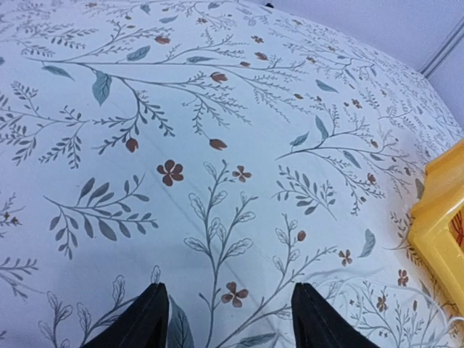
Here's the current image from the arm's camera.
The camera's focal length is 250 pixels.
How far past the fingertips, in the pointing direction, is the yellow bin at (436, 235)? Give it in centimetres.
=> 4.1 centimetres
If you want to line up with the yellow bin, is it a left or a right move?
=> Right
